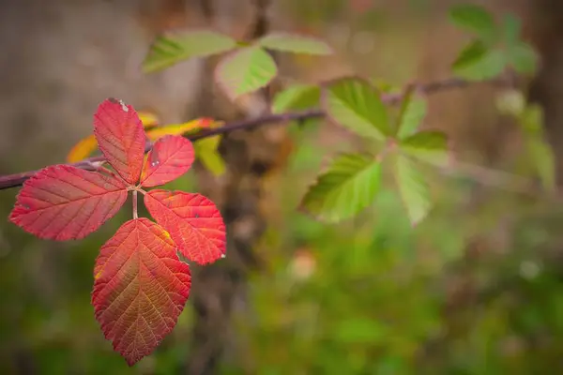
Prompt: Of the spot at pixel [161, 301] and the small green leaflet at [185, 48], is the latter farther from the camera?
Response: Yes.

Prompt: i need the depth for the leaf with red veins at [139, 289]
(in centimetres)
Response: About 20.3 cm.

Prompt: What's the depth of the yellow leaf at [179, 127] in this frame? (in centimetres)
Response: About 25.5 cm.

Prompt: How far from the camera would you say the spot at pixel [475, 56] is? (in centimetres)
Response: About 34.7 cm.

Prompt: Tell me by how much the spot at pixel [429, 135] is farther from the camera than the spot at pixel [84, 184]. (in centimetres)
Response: About 8.0 cm.

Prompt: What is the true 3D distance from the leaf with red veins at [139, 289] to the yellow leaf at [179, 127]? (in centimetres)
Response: About 8.2 cm.

